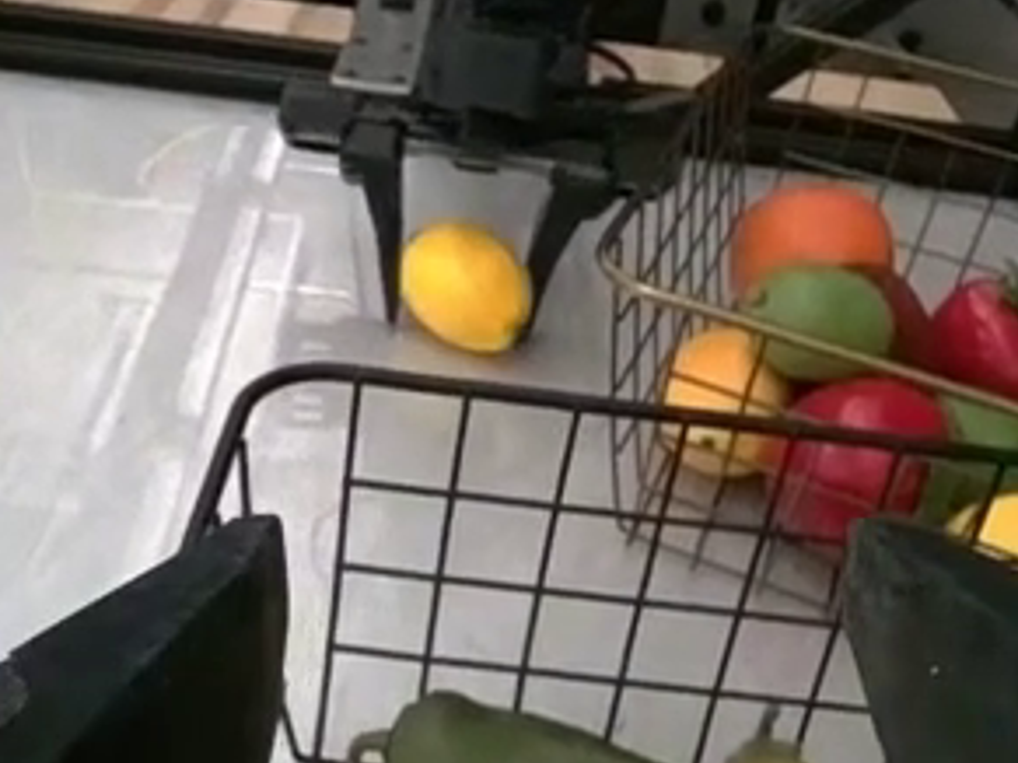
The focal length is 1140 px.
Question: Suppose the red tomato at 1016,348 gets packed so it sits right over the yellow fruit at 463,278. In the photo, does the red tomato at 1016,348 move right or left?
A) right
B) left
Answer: B

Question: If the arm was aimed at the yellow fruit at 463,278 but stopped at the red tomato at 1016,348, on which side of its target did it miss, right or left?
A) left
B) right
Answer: B

